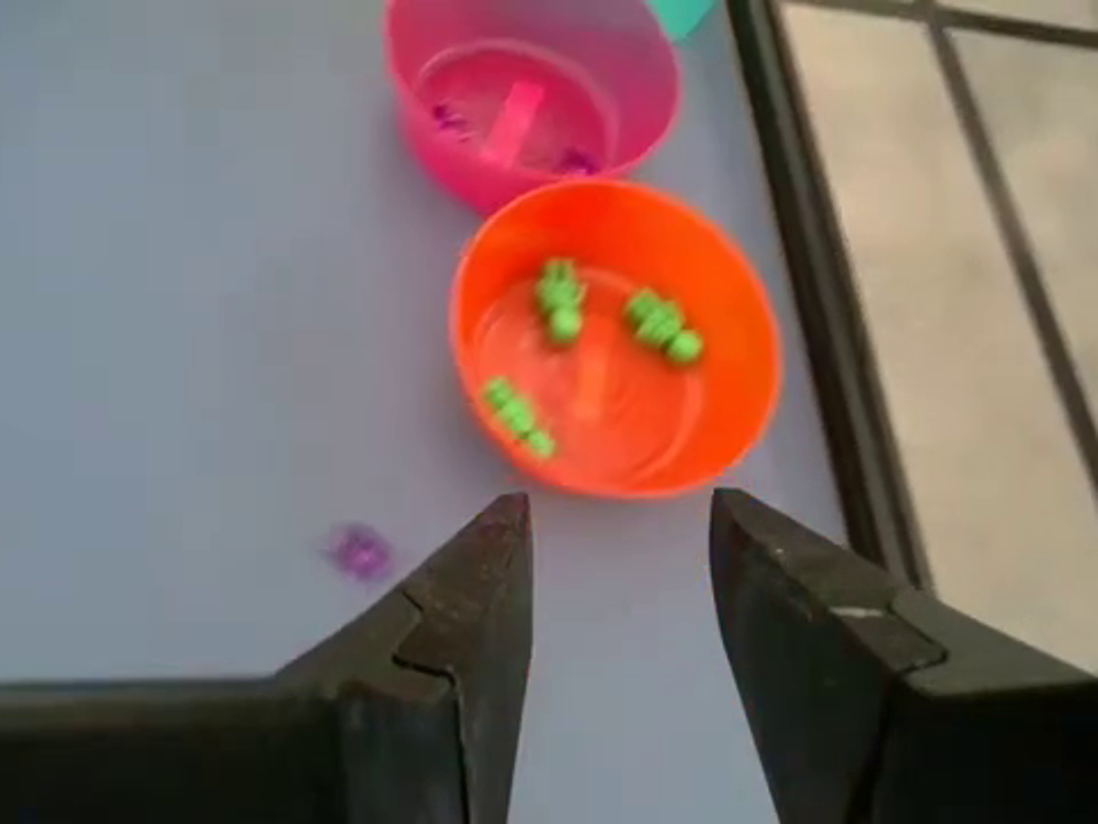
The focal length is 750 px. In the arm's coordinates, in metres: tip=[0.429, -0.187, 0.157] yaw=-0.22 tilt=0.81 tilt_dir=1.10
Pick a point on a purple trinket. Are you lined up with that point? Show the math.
Purple trinket: pixel (360, 550)
Where the gripper would land if lowered vertically: (458, 649)
Gap right in the image ≈ -0.034 m
Gap up in the image ≈ 0.030 m
Image right, in the arm's axes = (cos(yaw), sin(yaw)) = (cos(-0.22), sin(-0.22)) = (0.976, -0.218)
Image up, in the arm's axes = (-sin(yaw), cos(yaw)) = (0.218, 0.976)
Move = gap right × image right + gap up × image up = -0.034 × (0.976, -0.218) + 0.030 × (0.218, 0.976) = (-0.027, 0.037) m
Target = tip + move = (0.429, -0.187) + (-0.027, 0.037) = (0.402, -0.150) m
Distance to move = √((-0.027)² + 0.037²) = 0.046 m
Lined up (within 0.02 m)? 0.046 ≥ 0.02, so no
